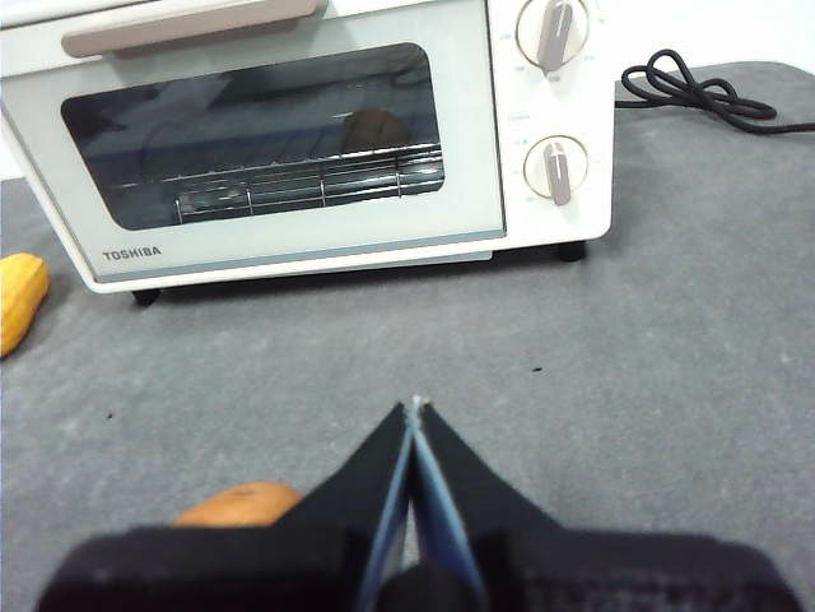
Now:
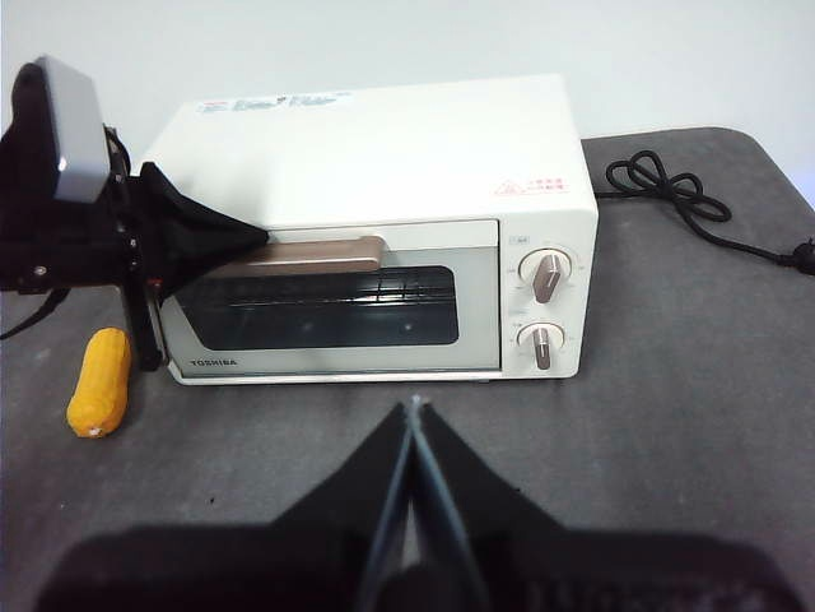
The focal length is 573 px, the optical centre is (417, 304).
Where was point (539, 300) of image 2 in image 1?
[547, 72]
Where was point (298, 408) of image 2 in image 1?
[245, 315]
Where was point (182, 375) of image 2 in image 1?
[95, 278]
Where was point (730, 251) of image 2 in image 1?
[783, 139]
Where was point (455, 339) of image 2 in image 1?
[440, 183]
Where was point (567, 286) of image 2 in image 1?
[584, 58]
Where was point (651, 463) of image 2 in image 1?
[730, 326]
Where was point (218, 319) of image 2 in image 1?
[131, 174]
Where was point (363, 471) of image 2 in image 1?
on the gripper
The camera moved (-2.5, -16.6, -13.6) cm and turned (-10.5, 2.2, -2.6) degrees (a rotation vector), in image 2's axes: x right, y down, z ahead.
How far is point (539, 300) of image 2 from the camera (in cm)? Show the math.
In image 1: (547, 72)
Lens distortion: small
Corrected for the turn = (547, 72) rotated by (10.5, -2.2, 2.6) degrees = (549, -52)
Parallax in y = -52 - 300 = -352 px
Pixels from centre = -52 - 304 = -356 px
Depth = (focal length * move down - pixels from centre * move ahead) / parallax = (573 * (-16.6) - (-356) * (-13.6)) / (-352) = (-9511.8 - 4841.6) / (-352) = -14353.4 / (-352) = 40.8 cm
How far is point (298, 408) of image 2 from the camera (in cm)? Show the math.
In image 1: (245, 315)
Lens distortion: small
Corrected for the turn = (245, 315) rotated by (10.5, -2.2, 2.6) degrees = (220, 200)
Parallax in y = 200 - 408 = -208 px
Pixels from centre = 200 - 304 = -104 px
Depth = (focal length * move down - pixels from centre * move ahead) / parallax = (573 * (-16.6) - (-104) * (-13.6)) / (-208) = (-9511.8 - 1414.4) / (-208) = -10926.2 / (-208) = 52.5 cm
